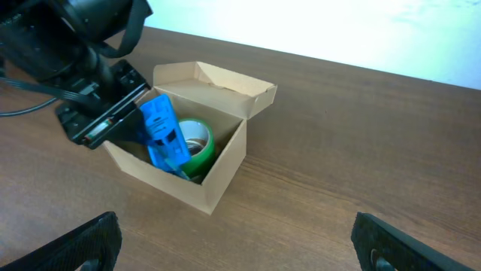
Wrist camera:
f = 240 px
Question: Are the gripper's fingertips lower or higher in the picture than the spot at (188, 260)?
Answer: Higher.

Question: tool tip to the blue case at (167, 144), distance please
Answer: Roughly 29.8 cm.

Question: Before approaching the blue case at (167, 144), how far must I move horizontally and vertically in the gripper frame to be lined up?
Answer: Left 10.9 cm / down 9.6 cm.

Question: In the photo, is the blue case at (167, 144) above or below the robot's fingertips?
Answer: Above.

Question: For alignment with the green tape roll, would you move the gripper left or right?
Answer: Left.

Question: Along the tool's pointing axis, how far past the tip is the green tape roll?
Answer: Roughly 32.2 cm.

